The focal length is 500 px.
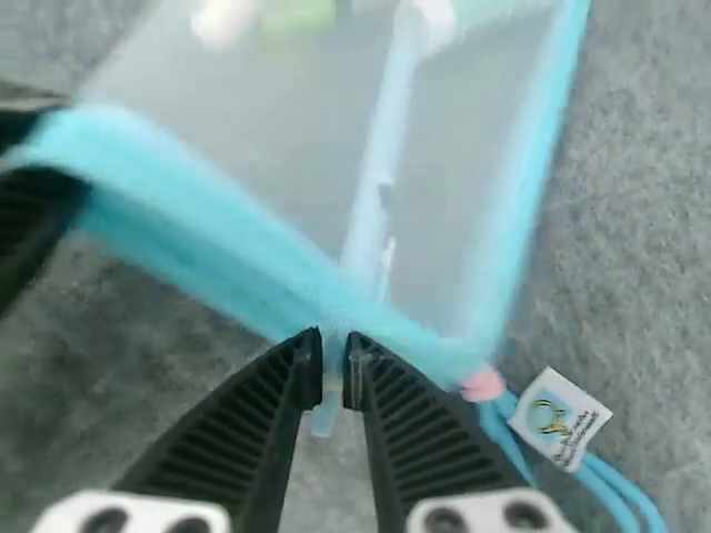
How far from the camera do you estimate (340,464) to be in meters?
0.183

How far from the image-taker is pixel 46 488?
168 mm

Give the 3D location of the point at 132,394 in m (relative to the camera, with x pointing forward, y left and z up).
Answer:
(0.175, 0.081, -0.045)

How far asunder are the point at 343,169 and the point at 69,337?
0.113 metres

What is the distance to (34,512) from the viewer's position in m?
0.166

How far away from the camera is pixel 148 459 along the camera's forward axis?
82mm

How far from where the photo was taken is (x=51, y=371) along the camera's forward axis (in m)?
0.173

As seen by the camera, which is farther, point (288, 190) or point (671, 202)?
point (671, 202)

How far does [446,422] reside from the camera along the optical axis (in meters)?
0.098

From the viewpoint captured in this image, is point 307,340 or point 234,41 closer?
point 307,340

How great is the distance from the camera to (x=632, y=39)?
0.228 meters

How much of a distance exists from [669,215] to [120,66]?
0.232m

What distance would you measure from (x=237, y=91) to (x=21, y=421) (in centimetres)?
13.6

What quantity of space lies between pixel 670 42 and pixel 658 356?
144mm

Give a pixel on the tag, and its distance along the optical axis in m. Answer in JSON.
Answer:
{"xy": [558, 416], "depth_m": 0.197}

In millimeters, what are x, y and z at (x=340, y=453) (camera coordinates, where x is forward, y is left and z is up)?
(183, 9, -68)

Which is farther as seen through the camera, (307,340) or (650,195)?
(650,195)

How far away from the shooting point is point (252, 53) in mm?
190
